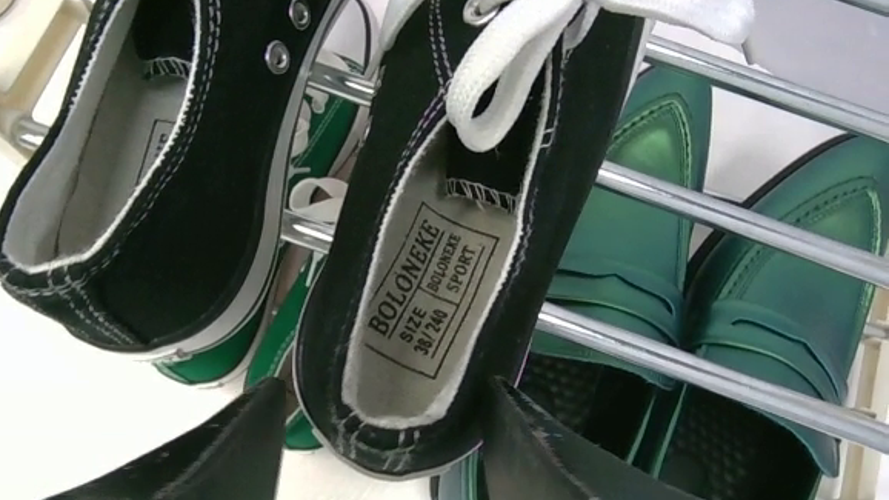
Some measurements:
Input: If the wrist camera were aimed at the dark green loafer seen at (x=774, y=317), which way should it pan to aim at the black sneaker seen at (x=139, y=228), right or left?
Output: left
Input: If the gripper drifted off the black sneaker and ended up over the dark green loafer, which way did it drift, right or left?
Output: right
Input: Using a heat-style depth colormap where near is light and far is dark, would the black sneaker or the dark green loafer be the lighter patch? Answer the dark green loafer or the black sneaker.
Output: the black sneaker
Input: Taking the top-left corner as the origin, which would have the maximum y pixel coordinate, the black sneaker or the dark green loafer?
Output: the dark green loafer
